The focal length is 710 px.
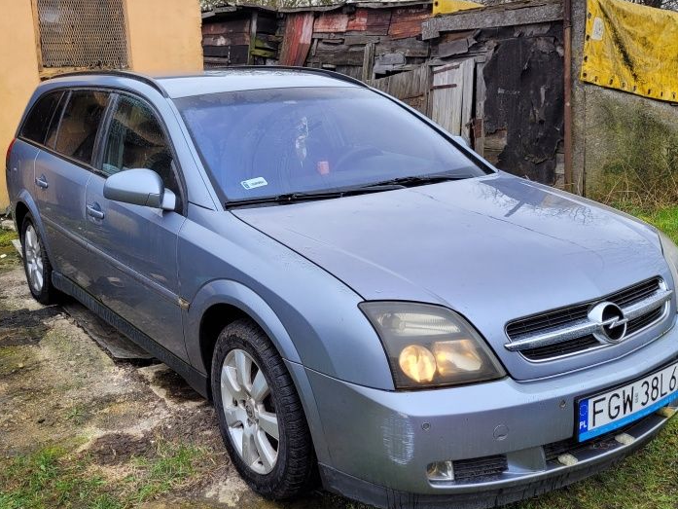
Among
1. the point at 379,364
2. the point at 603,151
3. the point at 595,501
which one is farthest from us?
the point at 603,151

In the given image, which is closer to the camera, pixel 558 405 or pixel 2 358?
pixel 558 405

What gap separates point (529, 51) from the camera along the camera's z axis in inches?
333

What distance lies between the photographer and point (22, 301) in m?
5.37

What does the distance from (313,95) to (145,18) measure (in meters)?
6.29

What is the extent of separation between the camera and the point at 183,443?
10.4 ft

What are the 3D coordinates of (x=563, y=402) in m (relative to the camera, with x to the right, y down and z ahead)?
(0.69, 0.45, 2.23)

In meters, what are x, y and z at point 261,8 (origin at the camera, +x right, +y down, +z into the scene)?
(-1.38, -4.33, 12.51)

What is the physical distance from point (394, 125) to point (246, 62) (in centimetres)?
950

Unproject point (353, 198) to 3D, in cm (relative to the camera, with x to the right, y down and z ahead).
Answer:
(6, -24, 309)

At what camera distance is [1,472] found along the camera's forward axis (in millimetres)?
2958

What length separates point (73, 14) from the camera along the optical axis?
8745mm

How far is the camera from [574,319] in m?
2.35

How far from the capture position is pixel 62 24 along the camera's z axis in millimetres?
8675

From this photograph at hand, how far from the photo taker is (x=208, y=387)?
9.88 ft

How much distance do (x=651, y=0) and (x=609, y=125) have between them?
38.2 feet

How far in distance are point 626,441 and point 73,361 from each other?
3.07 metres

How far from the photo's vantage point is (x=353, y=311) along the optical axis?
222cm

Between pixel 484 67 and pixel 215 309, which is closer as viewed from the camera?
pixel 215 309

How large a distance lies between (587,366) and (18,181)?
172 inches

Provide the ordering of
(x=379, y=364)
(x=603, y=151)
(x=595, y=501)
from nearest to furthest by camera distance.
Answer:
(x=379, y=364), (x=595, y=501), (x=603, y=151)

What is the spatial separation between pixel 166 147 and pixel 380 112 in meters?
1.19

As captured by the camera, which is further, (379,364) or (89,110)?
(89,110)
